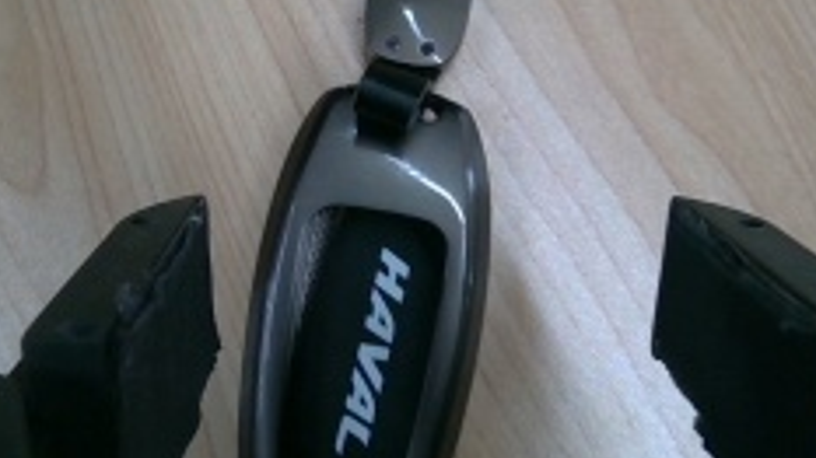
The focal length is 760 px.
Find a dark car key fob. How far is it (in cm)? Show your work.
Pixel: (372, 256)
Opposite edges: (270, 211), (488, 247)
Span in pixels = sqrt((488 - 270)^2 + (247 - 211)^2) = 221 px
True span ≈ 3.9 cm
Distance = focal length * true span / span in pixels = 760 * 3.9 / 221 = 13.4 cm
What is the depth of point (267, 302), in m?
0.134
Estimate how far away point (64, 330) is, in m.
0.068
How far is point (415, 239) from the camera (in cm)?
13.5
